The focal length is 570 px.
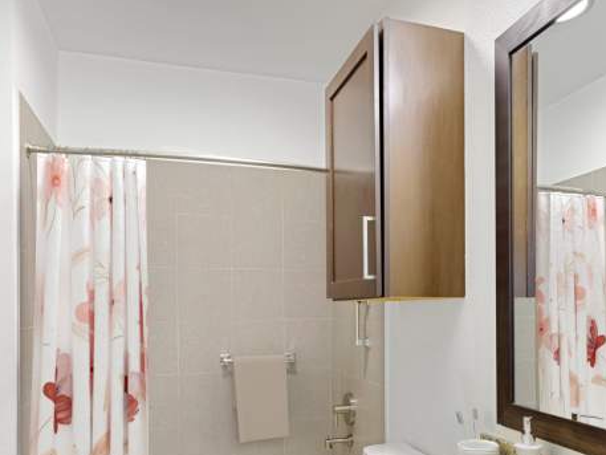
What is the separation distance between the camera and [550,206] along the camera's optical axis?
1368mm

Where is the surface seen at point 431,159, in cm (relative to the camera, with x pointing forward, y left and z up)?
(176, -41, 20)

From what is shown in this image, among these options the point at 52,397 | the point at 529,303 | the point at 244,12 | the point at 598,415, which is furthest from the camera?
the point at 244,12

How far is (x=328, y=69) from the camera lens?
3351mm

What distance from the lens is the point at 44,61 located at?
9.29ft

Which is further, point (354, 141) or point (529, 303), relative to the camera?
point (354, 141)

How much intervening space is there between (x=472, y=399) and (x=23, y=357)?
1701 millimetres

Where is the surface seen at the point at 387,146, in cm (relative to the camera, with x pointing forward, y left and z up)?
(172, -26, 23)

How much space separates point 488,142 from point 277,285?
1829 mm

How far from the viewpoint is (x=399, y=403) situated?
2.25m

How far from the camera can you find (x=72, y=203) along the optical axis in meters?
2.31

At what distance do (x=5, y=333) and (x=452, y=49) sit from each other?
184 centimetres

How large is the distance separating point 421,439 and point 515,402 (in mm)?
653

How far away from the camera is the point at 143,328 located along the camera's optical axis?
91.9 inches

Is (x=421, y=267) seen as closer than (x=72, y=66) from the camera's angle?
Yes

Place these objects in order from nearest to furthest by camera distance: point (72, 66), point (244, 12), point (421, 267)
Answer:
point (421, 267), point (244, 12), point (72, 66)

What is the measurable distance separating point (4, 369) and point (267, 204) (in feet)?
5.21

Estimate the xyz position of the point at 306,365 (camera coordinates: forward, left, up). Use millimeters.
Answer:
(3248, -37, -806)

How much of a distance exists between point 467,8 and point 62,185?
1583 millimetres

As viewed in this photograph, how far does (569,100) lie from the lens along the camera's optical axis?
131cm

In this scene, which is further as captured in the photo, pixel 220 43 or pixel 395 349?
pixel 220 43

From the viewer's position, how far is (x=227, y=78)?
340 centimetres

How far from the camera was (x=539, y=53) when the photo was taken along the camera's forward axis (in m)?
1.44
